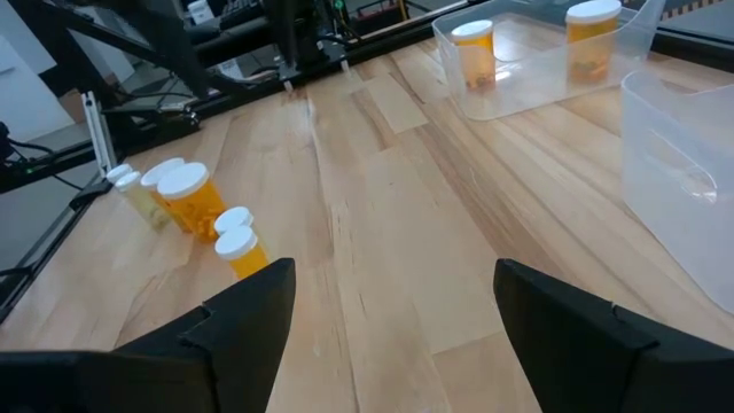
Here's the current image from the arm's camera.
| width across the round white cap at (185, 179) | 4 centimeters |
| the small bottle at (237, 248) camera depth | 24 centimeters |
| distance camera to the round white cap at (185, 179) | 33 centimeters |
